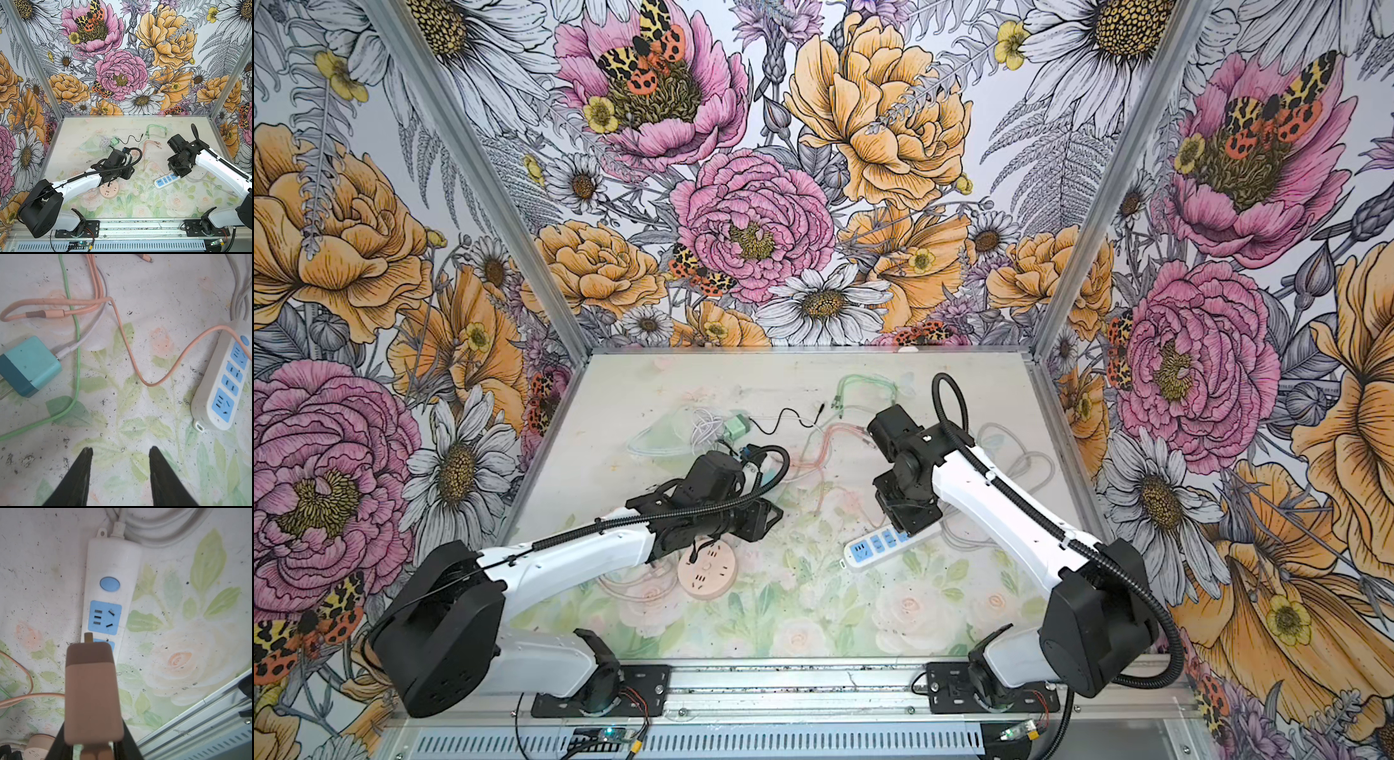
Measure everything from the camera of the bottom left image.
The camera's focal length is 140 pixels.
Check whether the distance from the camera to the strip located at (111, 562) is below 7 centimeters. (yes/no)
No.

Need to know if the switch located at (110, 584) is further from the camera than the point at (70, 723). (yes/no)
Yes.

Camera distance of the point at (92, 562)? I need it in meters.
The depth is 0.134 meters.

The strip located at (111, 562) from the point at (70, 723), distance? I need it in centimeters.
It comes to 12.7 centimeters.

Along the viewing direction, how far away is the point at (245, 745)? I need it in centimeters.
Maybe 30.0 centimeters.

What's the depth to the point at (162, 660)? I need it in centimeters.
It's 21.8 centimeters away.

